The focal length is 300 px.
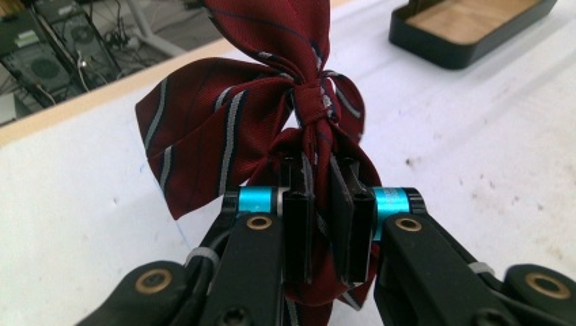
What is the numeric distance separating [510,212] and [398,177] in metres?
0.07

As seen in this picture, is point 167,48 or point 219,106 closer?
point 219,106

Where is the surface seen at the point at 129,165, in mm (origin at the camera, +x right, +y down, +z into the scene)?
(-137, 2, 254)

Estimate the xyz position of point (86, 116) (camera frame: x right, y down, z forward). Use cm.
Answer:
(-20.7, -4.8, 30.0)

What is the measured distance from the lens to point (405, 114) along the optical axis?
264mm

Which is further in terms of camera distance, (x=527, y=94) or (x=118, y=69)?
(x=118, y=69)

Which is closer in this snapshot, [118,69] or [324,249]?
[324,249]

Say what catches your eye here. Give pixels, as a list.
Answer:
- dark red striped bow tie (272, 107)

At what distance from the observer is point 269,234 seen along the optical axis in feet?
0.22

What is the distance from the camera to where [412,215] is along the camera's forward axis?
0.242 feet

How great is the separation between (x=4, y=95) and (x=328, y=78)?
4.831 feet

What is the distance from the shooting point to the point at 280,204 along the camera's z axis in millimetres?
81

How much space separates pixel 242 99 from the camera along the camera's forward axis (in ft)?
0.31

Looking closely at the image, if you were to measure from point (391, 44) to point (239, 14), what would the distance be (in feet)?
0.96

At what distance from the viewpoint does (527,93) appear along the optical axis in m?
0.27

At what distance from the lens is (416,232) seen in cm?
6.7

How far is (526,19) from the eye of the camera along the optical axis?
318 mm

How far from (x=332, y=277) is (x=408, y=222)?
1.27 inches
